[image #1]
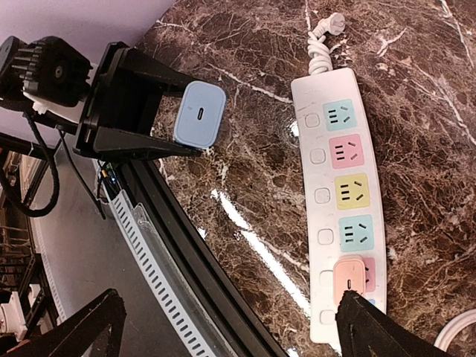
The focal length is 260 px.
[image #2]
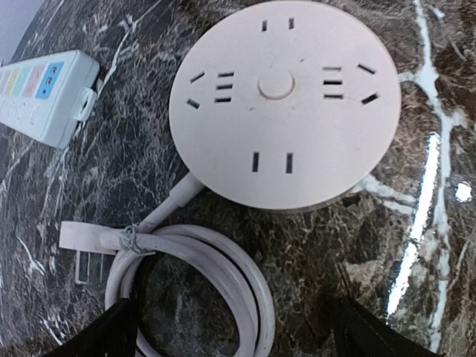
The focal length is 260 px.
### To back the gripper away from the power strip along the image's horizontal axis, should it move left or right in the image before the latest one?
left

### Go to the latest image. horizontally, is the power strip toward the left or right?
left

